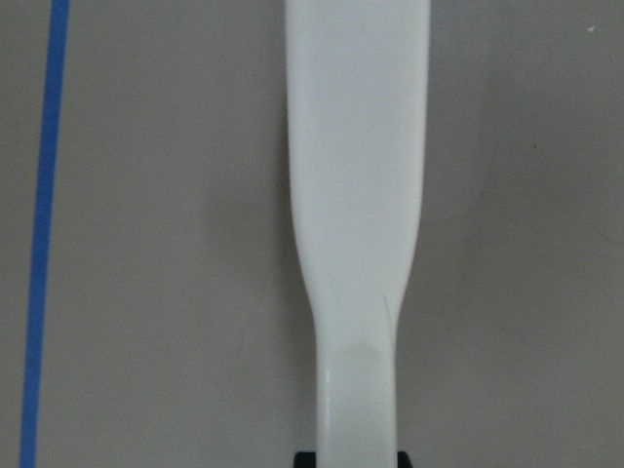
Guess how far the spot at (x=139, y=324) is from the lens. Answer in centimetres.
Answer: 25.1 cm
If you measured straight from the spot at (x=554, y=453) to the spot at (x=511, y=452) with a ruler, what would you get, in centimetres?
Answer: 2.2 cm
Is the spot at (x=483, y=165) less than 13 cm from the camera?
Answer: no
